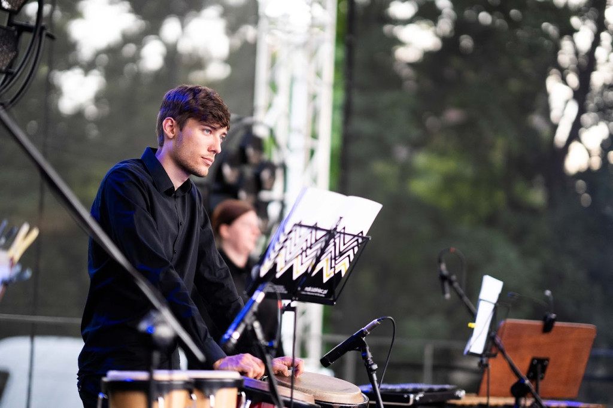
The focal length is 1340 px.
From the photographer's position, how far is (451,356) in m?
24.5

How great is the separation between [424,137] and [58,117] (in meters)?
18.1

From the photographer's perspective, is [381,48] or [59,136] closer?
[59,136]

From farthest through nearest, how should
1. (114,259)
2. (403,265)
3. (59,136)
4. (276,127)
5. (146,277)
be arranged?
(403,265)
(276,127)
(59,136)
(146,277)
(114,259)

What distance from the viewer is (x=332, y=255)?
475cm

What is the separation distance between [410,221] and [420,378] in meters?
5.77

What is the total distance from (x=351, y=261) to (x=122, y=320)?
1.04 meters

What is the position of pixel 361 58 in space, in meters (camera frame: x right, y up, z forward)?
(1.13, 2.98, 27.64)

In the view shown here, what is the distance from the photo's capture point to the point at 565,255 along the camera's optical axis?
20.7m

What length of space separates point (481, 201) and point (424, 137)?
6.70 ft

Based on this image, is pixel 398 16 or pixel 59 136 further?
pixel 398 16

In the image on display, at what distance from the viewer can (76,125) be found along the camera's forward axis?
9.78 meters

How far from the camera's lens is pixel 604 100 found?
19609 millimetres

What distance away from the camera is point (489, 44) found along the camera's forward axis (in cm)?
2523

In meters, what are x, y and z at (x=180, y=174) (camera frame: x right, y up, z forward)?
(-0.45, 0.11, 4.80)

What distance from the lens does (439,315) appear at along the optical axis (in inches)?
1004

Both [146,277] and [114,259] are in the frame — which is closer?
[114,259]

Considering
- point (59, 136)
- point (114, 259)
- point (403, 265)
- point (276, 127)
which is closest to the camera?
point (114, 259)

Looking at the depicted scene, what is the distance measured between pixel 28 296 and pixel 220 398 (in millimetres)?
5207

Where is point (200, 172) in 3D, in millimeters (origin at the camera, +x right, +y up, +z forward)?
(-375, 111, 4750)

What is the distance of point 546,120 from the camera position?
76.7 feet

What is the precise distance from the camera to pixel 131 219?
426cm

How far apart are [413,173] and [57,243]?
17.8 meters
